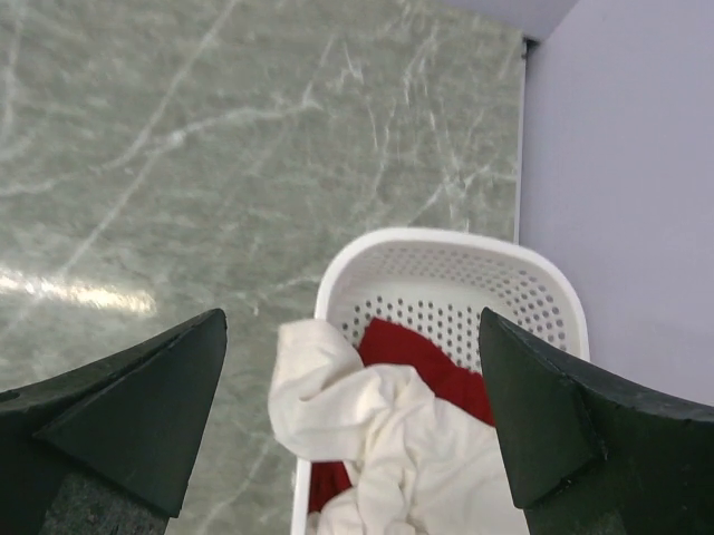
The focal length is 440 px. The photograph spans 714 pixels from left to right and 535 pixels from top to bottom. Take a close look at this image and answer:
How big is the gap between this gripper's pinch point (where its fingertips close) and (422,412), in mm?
211

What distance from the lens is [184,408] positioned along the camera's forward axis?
11.6 cm

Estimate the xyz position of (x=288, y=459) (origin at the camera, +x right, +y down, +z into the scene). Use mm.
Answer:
(-67, 169, 379)

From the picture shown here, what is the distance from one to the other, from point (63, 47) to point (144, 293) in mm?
255

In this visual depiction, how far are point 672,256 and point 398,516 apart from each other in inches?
11.35

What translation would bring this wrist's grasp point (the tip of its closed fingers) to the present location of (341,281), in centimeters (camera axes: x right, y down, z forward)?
(-1.5, -0.5, 22.0)

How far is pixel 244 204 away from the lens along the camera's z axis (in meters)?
0.423

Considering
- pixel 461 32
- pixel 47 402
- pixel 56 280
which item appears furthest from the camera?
pixel 461 32

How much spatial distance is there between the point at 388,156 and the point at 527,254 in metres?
0.183

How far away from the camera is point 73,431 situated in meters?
0.073

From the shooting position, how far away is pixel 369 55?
501 millimetres

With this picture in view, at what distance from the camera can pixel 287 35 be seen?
1.577ft

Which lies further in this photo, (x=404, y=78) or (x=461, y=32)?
(x=461, y=32)

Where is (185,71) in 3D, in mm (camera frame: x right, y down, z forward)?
(-182, -196, 441)

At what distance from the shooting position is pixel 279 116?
0.455m

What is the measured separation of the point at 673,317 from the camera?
325 mm

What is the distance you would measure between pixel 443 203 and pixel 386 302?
132 millimetres

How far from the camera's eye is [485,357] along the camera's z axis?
140 millimetres

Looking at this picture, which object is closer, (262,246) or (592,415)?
(592,415)

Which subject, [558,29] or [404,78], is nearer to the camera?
[404,78]

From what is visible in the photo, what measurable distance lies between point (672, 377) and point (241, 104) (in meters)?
0.449

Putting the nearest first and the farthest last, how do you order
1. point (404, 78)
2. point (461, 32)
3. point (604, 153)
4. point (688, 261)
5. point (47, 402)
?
point (47, 402)
point (688, 261)
point (604, 153)
point (404, 78)
point (461, 32)

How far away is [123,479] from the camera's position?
88 millimetres

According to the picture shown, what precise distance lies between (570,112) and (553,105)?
0.136ft

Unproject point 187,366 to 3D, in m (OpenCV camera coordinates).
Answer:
(-0.048, 0.027, 0.119)

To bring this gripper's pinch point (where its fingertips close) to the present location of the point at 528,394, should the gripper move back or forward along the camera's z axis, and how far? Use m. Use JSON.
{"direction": "back", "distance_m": 0.047}

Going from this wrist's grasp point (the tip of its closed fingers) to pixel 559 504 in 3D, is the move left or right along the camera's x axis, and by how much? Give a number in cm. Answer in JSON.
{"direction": "right", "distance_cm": 4.4}
